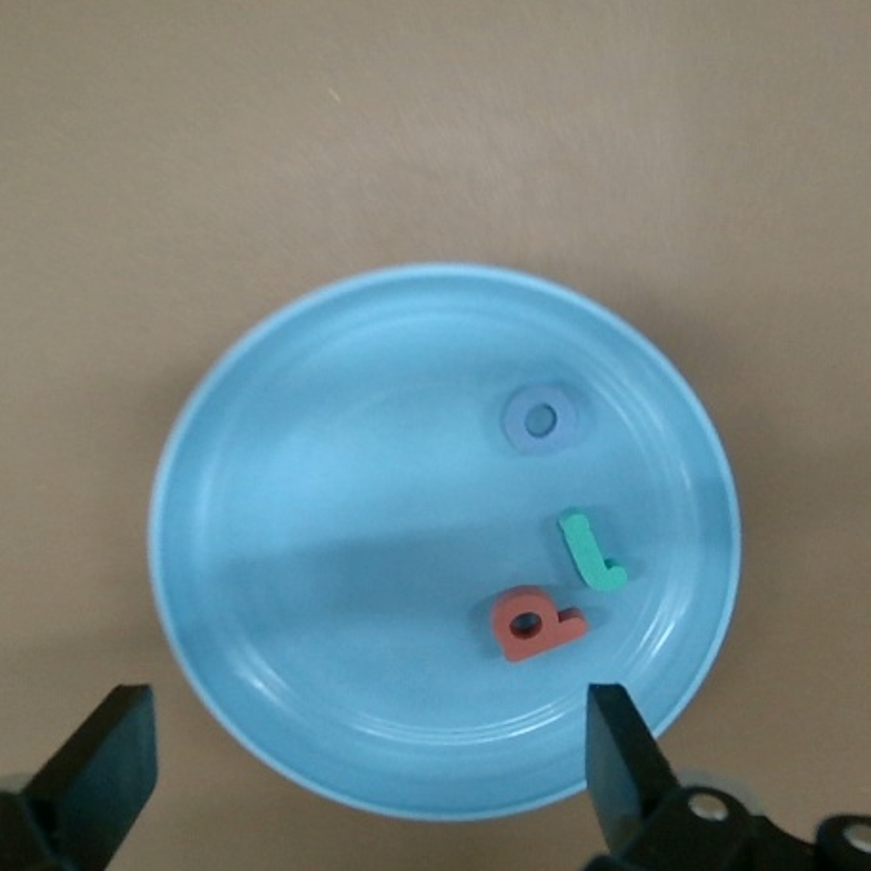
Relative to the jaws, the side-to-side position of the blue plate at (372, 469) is 0.7 centimetres left.
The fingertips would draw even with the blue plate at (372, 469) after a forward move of 10.3 centimetres.
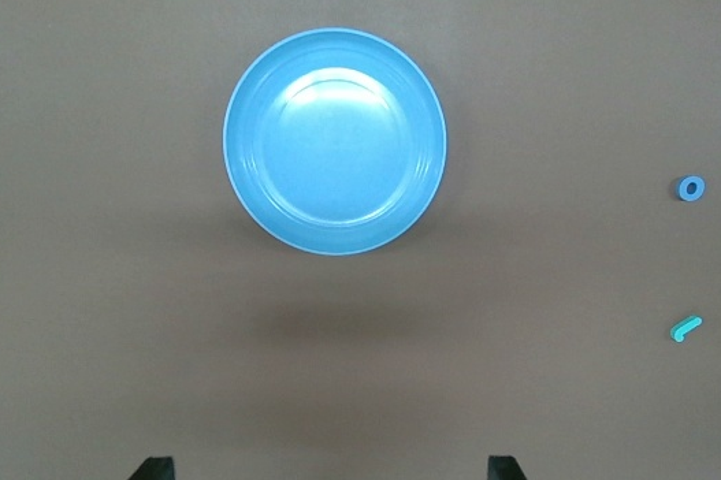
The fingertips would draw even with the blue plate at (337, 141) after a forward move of 33.7 centimetres.
